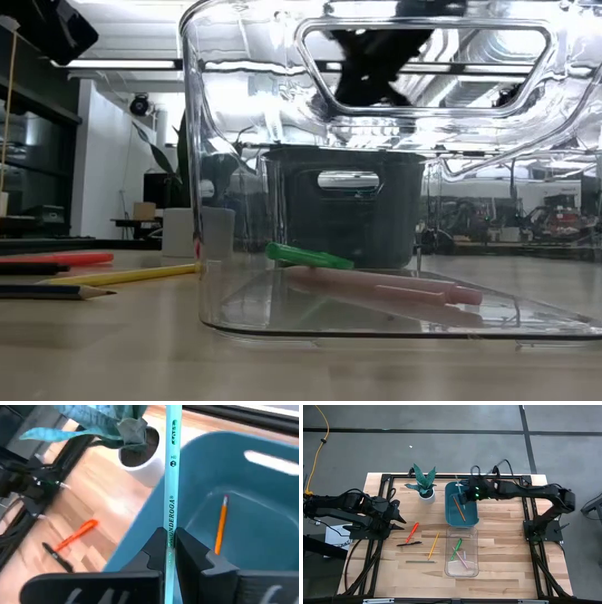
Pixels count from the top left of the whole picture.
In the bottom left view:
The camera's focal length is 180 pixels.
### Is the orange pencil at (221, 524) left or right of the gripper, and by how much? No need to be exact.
About 10 centimeters right.

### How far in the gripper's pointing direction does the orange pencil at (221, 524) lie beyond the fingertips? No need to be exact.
Approx. 16 centimeters.

